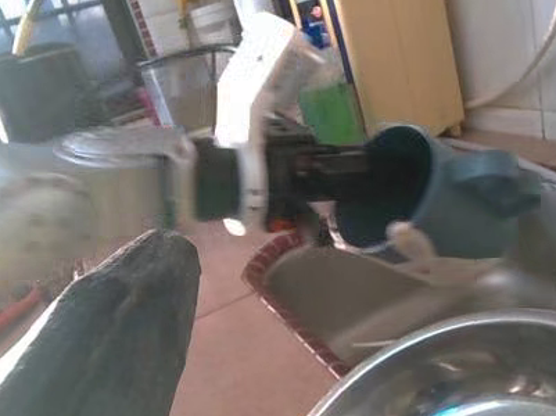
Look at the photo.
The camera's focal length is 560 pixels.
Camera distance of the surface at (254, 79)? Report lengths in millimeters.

About 310 mm

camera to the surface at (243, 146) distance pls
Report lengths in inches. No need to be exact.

About 12 in

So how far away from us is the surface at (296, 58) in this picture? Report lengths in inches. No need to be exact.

About 12 in

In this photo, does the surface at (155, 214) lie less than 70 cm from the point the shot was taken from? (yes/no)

Yes

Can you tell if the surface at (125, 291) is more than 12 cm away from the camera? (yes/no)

No

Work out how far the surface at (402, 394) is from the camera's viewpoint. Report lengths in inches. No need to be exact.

About 8 in

